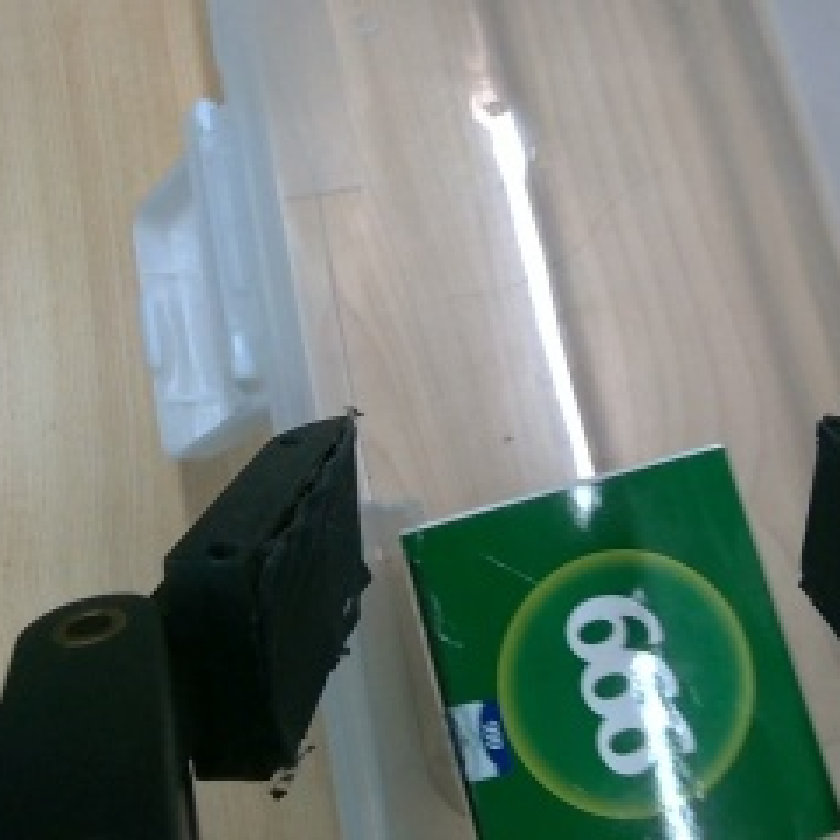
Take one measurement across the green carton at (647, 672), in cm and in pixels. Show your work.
Real size ≈ 7.3 cm
Edges: (453, 725), (781, 637)
Size in pixels = √((781 − 453)² + (725 − 637)²) = 340 px
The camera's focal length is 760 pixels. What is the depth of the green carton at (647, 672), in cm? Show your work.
Depth = focal length × real size ÷ size in pixels = 760 × 7.3 ÷ 340 = 16.3 cm
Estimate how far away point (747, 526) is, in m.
0.169
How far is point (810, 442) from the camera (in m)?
0.256
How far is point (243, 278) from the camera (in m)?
0.154
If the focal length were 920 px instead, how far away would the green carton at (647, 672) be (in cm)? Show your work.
Depth = focal length × real size ÷ size in pixels = 920 × 7.3 ÷ 340 = 19.8 cm
